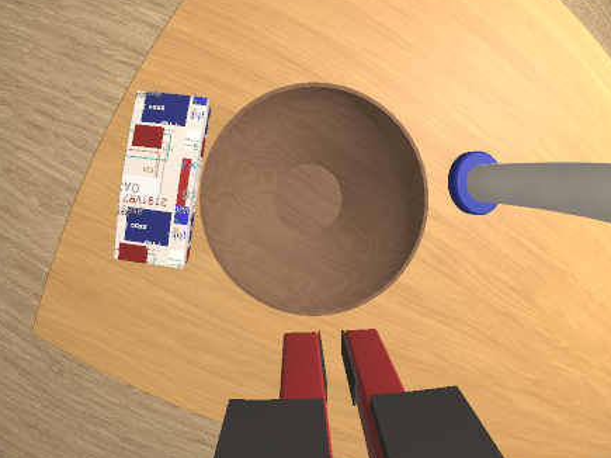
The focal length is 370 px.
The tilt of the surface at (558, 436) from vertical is 90°.
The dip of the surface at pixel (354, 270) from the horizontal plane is 43°.
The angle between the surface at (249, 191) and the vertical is 53°.
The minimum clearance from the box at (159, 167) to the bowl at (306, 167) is 15 mm.
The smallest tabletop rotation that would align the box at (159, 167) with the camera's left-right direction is 81°.
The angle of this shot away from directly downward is 12°.
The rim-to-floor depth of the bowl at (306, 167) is 72 mm.
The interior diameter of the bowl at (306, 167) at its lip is 238 mm.
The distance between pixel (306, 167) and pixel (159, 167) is 175 mm.
